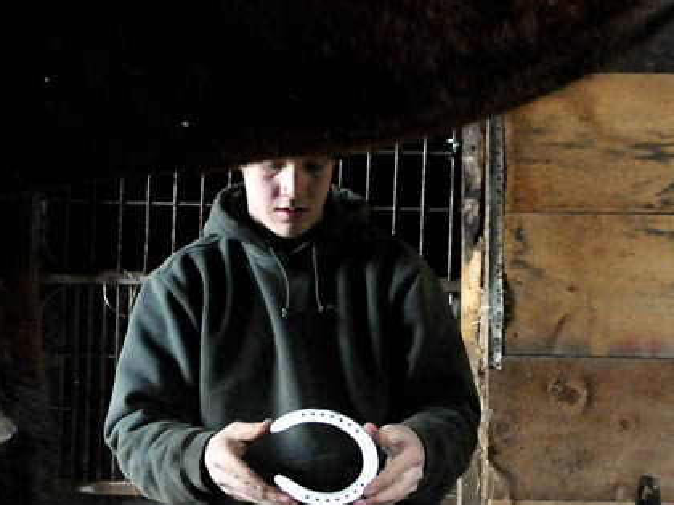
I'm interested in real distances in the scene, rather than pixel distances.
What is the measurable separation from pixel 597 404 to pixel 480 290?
0.34 meters

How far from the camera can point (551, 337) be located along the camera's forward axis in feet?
6.90

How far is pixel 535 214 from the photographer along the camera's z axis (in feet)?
6.98

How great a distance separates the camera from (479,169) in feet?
7.12

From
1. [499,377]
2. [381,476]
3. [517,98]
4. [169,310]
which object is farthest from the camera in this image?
[499,377]

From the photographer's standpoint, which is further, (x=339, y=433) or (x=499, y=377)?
(x=499, y=377)

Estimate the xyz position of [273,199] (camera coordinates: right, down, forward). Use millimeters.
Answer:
(-87, -72, 1356)

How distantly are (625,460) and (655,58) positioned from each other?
830mm

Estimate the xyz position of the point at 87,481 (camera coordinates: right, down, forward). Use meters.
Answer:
(-0.65, 0.60, 2.54)

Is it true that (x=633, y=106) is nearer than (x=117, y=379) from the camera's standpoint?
No

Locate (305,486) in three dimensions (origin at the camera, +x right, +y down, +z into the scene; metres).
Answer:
(-0.04, 0.29, 1.22)

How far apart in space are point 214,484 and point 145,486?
0.11 m

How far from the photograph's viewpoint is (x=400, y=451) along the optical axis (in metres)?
1.11

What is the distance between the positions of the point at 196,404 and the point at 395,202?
121 cm

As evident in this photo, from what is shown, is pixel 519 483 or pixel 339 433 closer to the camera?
pixel 339 433

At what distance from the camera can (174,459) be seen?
1148 millimetres

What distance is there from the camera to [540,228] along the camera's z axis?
6.96 ft

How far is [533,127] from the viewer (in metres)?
2.14

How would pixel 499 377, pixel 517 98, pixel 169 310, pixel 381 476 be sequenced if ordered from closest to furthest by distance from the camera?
1. pixel 517 98
2. pixel 381 476
3. pixel 169 310
4. pixel 499 377

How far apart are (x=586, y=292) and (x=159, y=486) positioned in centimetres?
121

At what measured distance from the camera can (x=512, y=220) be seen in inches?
83.7

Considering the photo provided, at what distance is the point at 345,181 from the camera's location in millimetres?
3103

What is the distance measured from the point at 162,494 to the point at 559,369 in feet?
3.74
